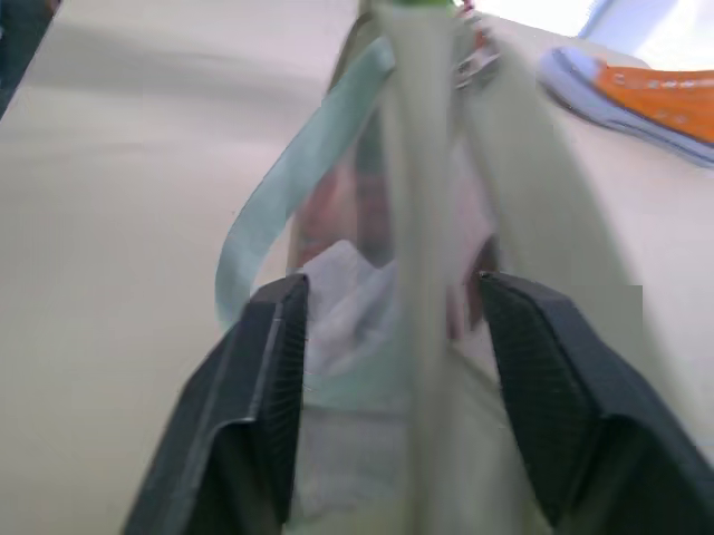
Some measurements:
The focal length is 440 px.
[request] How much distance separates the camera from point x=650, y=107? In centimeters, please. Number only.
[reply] 53.4
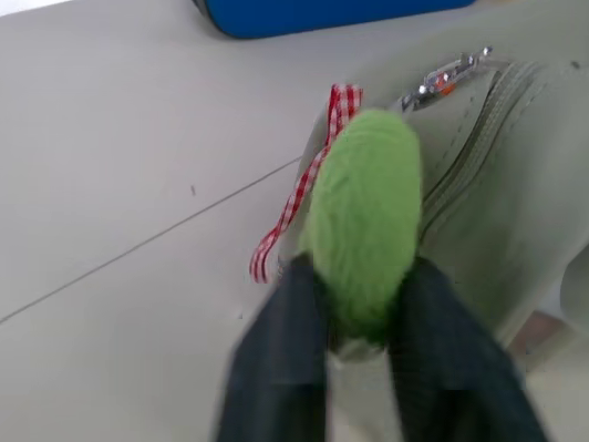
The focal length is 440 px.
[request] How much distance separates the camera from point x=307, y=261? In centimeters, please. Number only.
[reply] 8.2
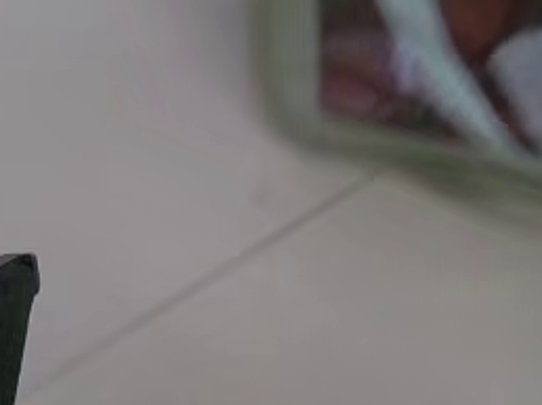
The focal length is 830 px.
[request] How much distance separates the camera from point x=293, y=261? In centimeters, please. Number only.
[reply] 32.0
